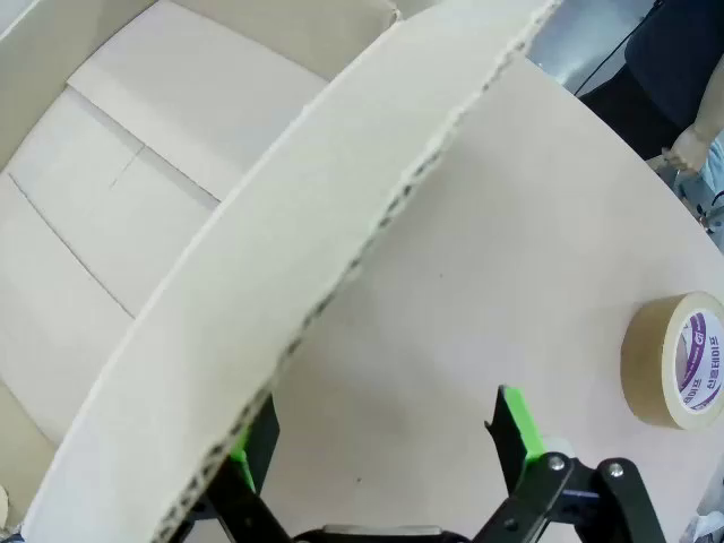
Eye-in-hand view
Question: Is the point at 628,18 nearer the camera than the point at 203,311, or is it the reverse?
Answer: point at 203,311

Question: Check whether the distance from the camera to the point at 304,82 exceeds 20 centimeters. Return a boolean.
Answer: True

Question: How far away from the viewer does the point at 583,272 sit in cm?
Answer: 28.0

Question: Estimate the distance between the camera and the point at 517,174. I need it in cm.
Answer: 28.7

